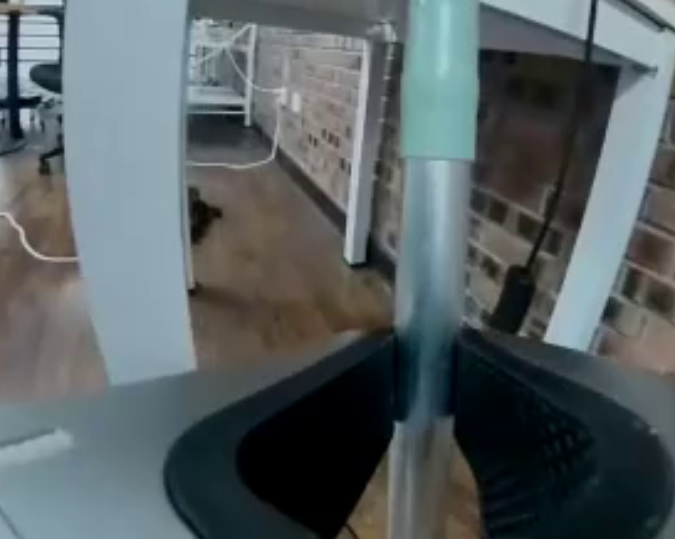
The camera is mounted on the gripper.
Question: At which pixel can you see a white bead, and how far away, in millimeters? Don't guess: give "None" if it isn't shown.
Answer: None

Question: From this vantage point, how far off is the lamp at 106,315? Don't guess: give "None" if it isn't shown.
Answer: None

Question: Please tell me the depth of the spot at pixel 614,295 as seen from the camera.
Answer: Approx. 493 mm.

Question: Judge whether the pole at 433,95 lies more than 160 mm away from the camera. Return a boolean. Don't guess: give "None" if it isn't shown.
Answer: False

